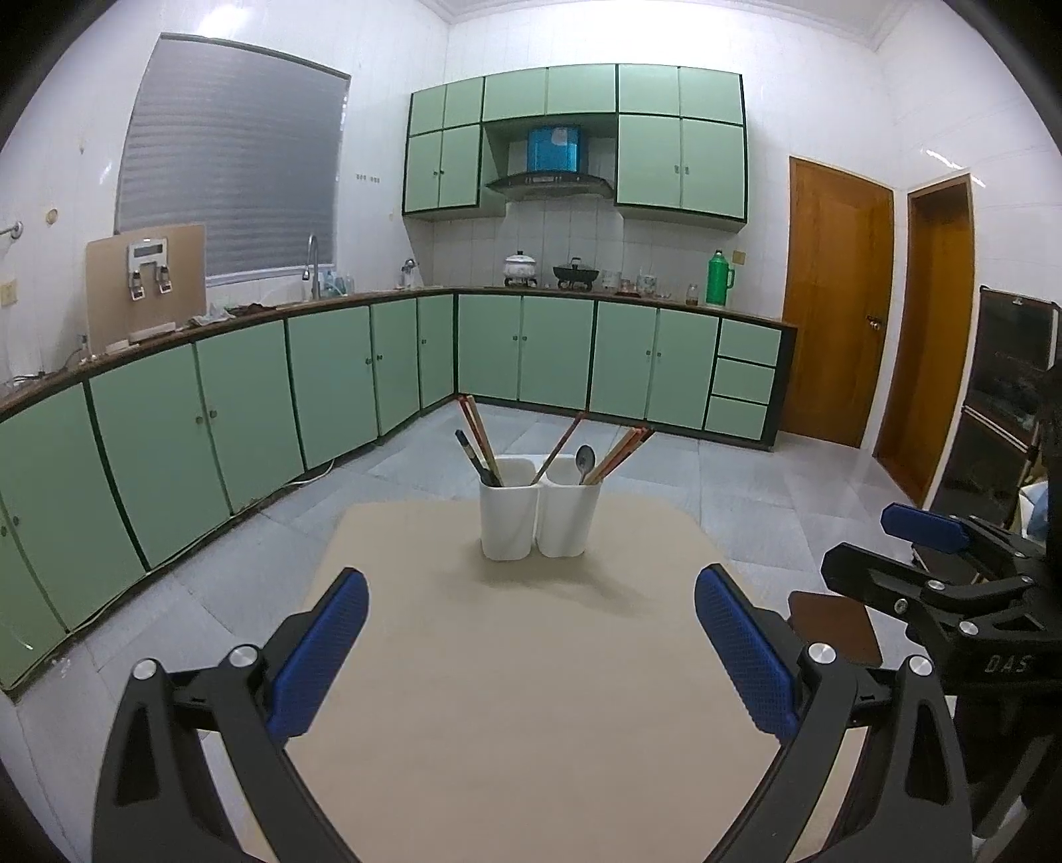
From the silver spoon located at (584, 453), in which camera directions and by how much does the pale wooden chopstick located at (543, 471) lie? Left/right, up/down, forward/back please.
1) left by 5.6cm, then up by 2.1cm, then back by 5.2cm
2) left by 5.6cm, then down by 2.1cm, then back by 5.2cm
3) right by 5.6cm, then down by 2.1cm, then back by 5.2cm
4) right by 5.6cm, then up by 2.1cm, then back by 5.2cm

2

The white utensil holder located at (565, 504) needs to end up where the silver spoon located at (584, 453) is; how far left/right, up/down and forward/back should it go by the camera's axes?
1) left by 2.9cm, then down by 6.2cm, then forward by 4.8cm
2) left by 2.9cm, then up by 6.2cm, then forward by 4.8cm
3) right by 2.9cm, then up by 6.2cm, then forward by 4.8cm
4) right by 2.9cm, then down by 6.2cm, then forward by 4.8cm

3

